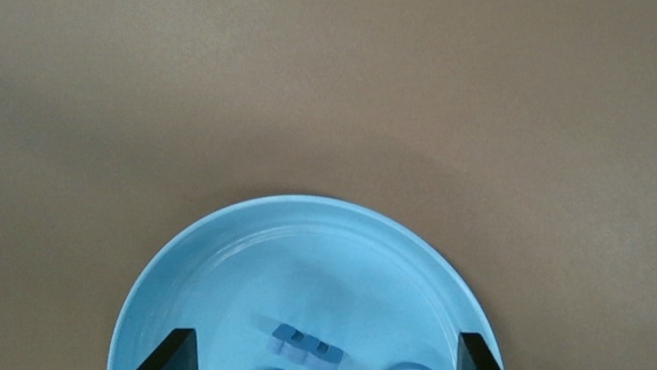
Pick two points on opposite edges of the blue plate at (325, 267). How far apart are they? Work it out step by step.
True span ≈ 18.2 cm
Edges: (116, 325), (489, 325)
Span in the image = 489 − 116 = 373 px
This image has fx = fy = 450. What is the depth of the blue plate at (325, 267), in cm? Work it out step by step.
Distance = focal length × true span ÷ span in the image = 450 × 18.2 ÷ 373 = 22.0 cm
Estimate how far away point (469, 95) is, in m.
0.228
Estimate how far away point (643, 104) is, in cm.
21.8
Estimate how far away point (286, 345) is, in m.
0.217
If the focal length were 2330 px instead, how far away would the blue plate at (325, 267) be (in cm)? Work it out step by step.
Distance = focal length × true span ÷ span in the image = 2330 × 18.2 ÷ 373 = 113.7 cm
